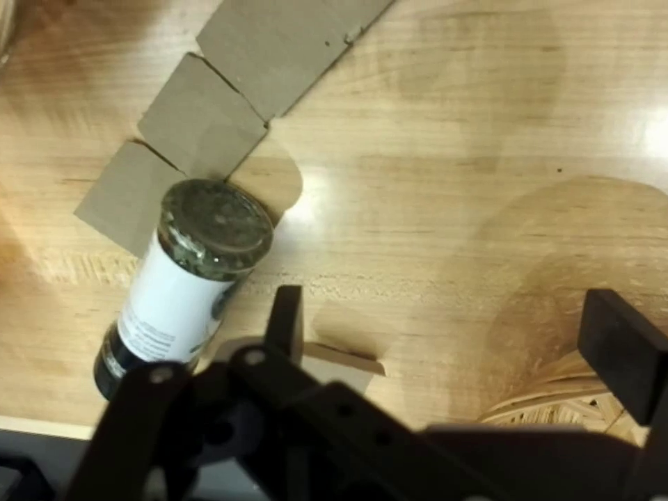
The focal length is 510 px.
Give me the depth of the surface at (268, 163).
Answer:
22.8 cm
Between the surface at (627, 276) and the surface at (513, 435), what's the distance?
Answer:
16.2 cm
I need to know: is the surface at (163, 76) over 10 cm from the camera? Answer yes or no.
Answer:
yes
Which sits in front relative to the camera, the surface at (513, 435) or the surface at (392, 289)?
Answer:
the surface at (513, 435)
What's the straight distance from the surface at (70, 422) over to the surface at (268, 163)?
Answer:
28.0 cm
